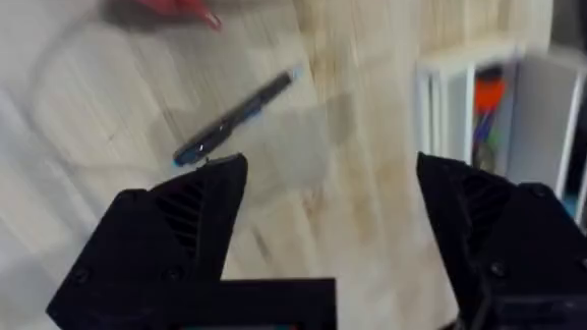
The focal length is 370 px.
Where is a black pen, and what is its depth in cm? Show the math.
Location: (236, 116)
Edges: (175, 166), (293, 67)
Size in the image = sqrt((293 - 175)**2 + (166 - 67)**2) = 154 px
Actual size ~ 14.0 cm
Depth = focal length * actual size / size in the image = 370 * 14.0 / 154 = 33.6 cm
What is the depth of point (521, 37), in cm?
44.9
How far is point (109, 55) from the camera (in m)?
0.28
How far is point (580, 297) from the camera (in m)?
0.10
